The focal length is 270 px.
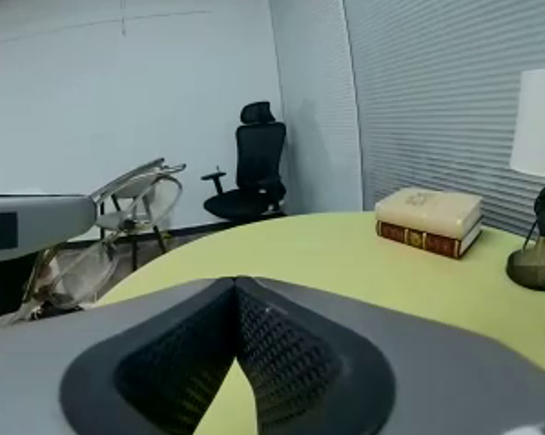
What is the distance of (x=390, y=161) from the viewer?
3.874 ft

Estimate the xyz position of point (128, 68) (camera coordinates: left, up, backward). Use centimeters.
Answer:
(130.5, 129.6, -201.1)

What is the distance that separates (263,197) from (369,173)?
995 mm

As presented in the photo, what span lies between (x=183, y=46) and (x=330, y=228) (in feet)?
7.305

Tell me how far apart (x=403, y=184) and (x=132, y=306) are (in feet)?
4.009

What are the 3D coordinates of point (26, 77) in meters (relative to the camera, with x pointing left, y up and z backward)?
(2.316, 1.167, -1.741)

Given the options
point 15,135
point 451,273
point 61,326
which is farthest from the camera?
point 15,135

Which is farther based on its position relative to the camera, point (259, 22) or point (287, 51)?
point (259, 22)

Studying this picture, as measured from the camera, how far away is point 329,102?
1552 millimetres

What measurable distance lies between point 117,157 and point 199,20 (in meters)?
1.516

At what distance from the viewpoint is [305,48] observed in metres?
1.650

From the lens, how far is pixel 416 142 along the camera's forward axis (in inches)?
39.70

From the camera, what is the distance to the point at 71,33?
1746 mm

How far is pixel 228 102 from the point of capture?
7.636ft

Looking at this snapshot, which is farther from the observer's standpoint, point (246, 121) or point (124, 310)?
point (246, 121)

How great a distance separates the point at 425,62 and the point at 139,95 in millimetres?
2253

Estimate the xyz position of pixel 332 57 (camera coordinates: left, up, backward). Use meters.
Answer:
(-0.367, 0.880, -1.368)

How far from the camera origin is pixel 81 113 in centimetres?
201.4

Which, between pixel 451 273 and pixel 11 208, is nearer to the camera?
pixel 11 208

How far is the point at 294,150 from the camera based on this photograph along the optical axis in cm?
229.0

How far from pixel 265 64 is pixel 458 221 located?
2.296 metres

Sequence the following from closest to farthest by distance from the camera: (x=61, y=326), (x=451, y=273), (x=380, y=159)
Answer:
(x=61, y=326) < (x=451, y=273) < (x=380, y=159)

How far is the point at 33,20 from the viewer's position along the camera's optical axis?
157.3cm
